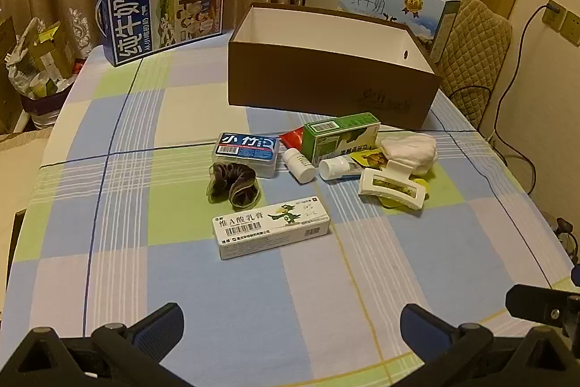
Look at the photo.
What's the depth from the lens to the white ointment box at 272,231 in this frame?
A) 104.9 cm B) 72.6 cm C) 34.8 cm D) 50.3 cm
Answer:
C
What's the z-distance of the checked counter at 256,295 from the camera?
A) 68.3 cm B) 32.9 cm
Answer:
B
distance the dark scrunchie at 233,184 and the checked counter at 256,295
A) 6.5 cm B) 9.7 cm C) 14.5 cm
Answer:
C
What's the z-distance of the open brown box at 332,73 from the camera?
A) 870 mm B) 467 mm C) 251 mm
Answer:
B
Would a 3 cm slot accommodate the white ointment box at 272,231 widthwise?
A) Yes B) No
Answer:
B
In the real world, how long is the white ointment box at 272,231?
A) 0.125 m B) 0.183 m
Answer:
A
